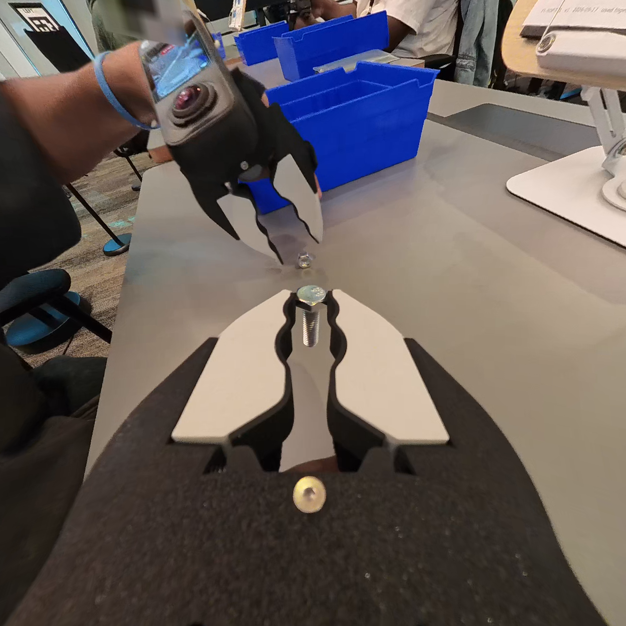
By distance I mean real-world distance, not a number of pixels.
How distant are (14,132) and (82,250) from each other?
7.393 feet

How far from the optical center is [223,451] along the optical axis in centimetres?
6.2

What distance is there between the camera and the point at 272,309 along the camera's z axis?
109mm

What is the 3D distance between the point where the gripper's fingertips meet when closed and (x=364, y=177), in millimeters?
343

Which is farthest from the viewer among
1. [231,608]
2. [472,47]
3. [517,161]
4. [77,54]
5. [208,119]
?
[77,54]

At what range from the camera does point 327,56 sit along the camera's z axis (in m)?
0.748

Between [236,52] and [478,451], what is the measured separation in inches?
91.43

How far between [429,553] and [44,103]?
0.405 m

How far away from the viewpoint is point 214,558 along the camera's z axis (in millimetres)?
42

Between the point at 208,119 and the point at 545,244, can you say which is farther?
the point at 545,244

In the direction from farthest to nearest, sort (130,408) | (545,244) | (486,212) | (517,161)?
(517,161) → (486,212) → (545,244) → (130,408)

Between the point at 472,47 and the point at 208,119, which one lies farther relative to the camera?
the point at 472,47

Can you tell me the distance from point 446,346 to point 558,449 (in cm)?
8.5

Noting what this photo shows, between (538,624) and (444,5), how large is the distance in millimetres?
1515

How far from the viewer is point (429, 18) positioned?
0.948 m

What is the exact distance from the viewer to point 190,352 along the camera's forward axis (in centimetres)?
24.9

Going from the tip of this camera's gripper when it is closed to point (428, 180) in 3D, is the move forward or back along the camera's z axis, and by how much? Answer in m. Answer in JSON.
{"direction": "forward", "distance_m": 0.226}

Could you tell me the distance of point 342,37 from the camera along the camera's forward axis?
729 mm

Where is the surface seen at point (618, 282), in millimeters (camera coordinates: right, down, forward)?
(251, -25, 216)

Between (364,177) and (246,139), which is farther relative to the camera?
(364,177)

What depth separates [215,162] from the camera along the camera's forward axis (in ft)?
0.437

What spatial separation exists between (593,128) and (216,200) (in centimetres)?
53.8

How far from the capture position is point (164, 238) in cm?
39.5

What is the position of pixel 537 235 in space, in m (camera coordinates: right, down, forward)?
(0.228, -0.079, 0.267)

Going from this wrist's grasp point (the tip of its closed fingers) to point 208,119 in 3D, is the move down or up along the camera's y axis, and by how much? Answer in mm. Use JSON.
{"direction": "up", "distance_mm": 77}

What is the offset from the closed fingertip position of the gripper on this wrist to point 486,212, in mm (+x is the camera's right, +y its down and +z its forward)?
(201, -106, 160)

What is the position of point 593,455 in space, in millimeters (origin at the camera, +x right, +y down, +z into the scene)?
(160, 82, 150)
